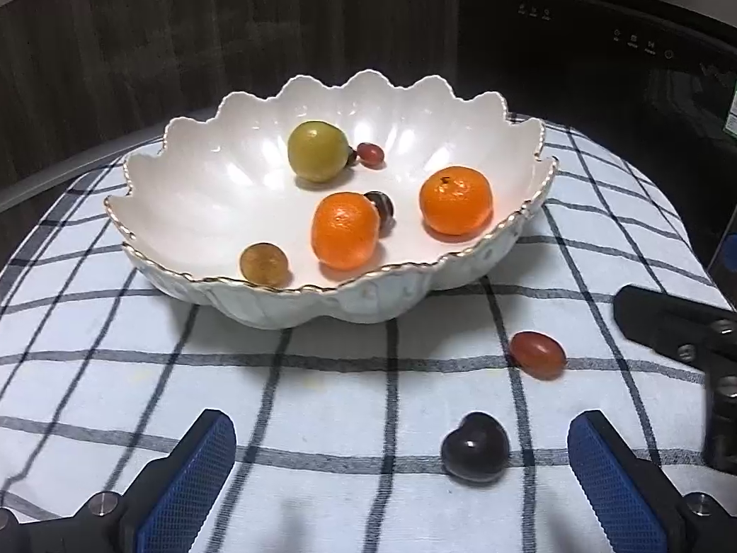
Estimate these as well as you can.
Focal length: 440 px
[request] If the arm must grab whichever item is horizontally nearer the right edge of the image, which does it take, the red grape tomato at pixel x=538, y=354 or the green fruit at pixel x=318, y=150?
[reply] the red grape tomato
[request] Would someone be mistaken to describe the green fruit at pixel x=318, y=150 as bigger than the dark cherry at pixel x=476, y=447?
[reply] no
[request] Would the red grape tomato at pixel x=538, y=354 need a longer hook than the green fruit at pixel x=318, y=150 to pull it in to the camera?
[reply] no
